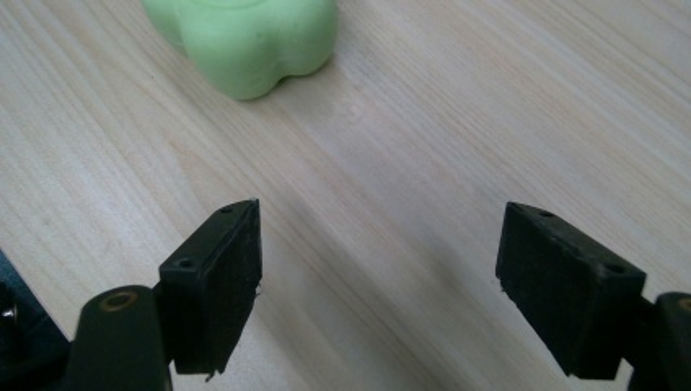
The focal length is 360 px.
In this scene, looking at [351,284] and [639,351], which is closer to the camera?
[639,351]

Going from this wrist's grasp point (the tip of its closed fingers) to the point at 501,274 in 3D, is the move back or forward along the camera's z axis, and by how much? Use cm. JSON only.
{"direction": "back", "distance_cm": 1.8}

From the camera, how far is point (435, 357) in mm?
117

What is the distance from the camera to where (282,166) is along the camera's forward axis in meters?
0.131

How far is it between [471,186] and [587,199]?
0.043 meters

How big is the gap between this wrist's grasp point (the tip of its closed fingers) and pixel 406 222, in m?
0.020

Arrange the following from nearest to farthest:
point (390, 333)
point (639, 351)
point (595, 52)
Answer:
point (639, 351)
point (390, 333)
point (595, 52)

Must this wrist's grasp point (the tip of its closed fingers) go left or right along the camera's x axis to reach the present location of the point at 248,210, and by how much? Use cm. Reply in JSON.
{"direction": "left", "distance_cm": 3.2}

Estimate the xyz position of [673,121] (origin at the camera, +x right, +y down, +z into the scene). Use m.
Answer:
(0.127, -0.028, 0.136)

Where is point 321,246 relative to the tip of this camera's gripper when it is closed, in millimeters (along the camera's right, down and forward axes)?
(-17, 12, 12)

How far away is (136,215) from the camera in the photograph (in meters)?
0.127

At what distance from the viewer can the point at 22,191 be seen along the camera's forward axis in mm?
129

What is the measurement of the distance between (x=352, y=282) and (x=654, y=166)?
0.397ft

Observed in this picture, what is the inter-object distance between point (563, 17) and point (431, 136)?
0.256ft

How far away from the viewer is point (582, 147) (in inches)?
5.25

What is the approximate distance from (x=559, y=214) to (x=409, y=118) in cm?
6.5

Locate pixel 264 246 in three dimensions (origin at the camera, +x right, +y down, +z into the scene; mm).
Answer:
(-28, 18, 125)

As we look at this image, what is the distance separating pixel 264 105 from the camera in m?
0.136

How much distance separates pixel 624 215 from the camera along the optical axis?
0.128 m

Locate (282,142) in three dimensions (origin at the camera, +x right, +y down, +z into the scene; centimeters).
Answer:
(-2.3, -2.0, 13.3)

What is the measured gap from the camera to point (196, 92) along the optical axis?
5.40 inches

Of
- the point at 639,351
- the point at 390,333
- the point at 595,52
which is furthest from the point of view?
the point at 595,52

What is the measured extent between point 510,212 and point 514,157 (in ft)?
0.172

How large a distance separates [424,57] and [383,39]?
1.8 centimetres

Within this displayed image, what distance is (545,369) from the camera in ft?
0.383

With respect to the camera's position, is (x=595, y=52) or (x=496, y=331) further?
(x=595, y=52)
